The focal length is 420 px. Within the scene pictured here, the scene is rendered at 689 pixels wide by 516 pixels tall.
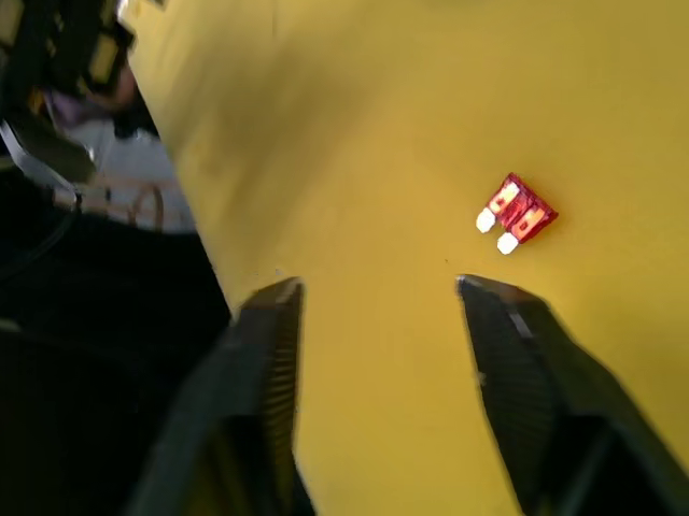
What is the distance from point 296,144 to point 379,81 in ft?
0.18

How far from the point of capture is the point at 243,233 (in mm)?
233

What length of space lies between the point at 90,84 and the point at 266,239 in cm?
10.2

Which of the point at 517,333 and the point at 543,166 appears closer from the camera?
the point at 517,333

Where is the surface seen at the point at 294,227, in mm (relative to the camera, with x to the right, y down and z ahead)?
(-25, -14, 201)

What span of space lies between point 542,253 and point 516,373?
6.3 centimetres

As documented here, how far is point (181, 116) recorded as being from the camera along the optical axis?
32.0 cm

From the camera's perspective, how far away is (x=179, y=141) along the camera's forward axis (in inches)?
12.46

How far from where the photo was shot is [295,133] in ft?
0.70

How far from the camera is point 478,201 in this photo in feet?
0.45

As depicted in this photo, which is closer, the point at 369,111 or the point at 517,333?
the point at 517,333

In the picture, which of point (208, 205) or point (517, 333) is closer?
point (517, 333)

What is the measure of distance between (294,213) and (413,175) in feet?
0.23

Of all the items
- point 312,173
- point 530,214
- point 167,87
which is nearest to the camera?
point 530,214

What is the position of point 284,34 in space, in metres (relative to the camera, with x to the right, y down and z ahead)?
(-0.035, -0.125, 0.235)

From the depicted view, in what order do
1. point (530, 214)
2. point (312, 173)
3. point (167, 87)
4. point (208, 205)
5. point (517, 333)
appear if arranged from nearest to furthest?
point (517, 333), point (530, 214), point (312, 173), point (208, 205), point (167, 87)

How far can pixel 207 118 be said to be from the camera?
0.941 ft

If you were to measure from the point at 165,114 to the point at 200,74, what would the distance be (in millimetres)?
62

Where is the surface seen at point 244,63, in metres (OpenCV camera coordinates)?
(-0.064, -0.120, 0.262)

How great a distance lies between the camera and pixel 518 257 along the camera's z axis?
0.415 ft

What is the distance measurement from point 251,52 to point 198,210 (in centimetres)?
10.5

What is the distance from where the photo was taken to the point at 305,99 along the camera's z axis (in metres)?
0.21

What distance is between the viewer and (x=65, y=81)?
0.17 meters
